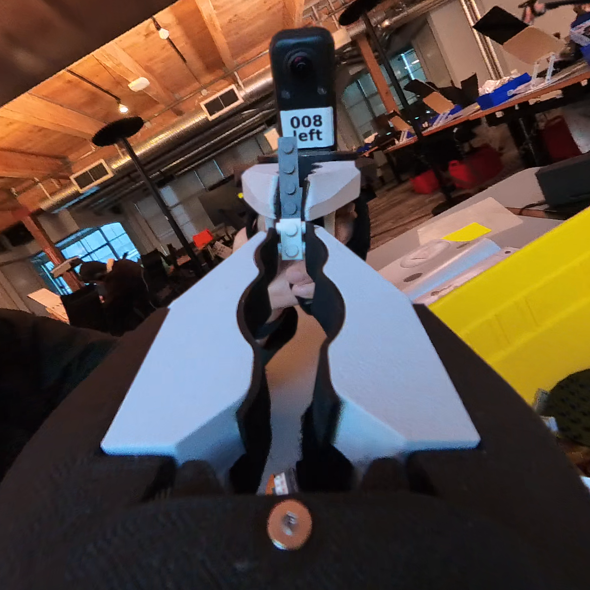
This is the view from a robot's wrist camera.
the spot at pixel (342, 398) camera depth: 0.073 m.
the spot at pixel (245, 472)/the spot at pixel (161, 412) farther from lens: The spot at pixel (245, 472).
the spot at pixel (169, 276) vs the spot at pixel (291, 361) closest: The spot at pixel (291, 361).
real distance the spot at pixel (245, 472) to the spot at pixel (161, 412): 0.306 m.
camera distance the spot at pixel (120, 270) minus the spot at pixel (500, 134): -0.961 m.
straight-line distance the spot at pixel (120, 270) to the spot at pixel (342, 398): 3.266 m.
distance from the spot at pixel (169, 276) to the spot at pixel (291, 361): 3.877 m.
